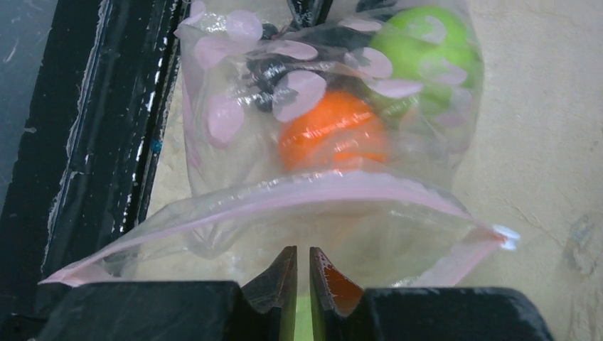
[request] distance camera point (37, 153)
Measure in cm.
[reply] 27.4
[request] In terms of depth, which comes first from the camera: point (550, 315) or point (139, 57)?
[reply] point (550, 315)
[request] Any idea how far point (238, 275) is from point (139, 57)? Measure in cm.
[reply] 21.5
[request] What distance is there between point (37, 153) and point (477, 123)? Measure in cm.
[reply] 38.4
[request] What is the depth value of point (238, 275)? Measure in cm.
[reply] 26.0
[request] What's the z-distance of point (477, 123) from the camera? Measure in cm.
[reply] 25.3
